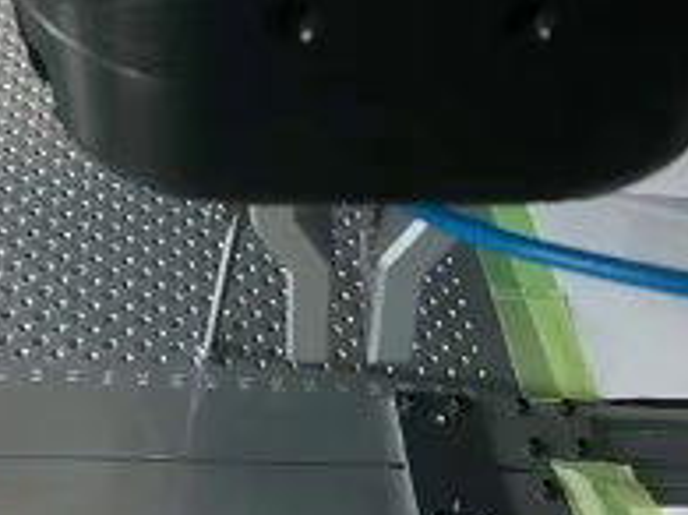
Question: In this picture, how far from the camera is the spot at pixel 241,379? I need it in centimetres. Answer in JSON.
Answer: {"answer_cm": 62.8}

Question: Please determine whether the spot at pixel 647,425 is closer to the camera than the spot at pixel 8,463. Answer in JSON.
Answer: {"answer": false}

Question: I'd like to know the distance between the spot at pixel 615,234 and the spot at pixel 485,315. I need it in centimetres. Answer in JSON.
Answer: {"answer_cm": 15.5}

